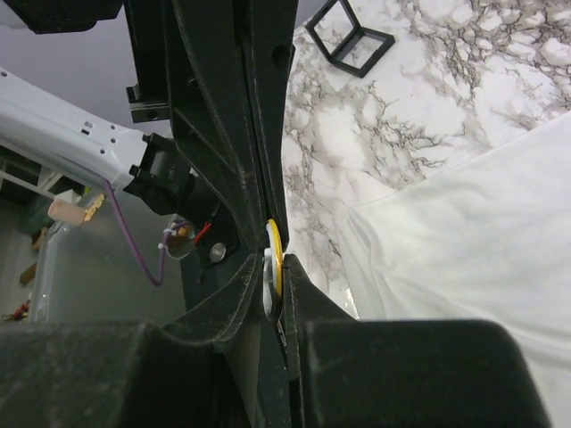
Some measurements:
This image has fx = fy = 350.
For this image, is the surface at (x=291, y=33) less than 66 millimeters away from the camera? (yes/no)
No.
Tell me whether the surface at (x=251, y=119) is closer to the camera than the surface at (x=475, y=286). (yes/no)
Yes.
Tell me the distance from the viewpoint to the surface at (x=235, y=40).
128 millimeters from the camera.
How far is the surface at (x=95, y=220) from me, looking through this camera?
It's roughly 767 millimeters from the lens.
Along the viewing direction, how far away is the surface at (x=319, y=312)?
Around 85 millimeters.
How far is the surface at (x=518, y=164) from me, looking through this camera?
Somewhere near 325 millimeters.
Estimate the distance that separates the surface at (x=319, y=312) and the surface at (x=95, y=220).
Estimated: 807 millimeters.
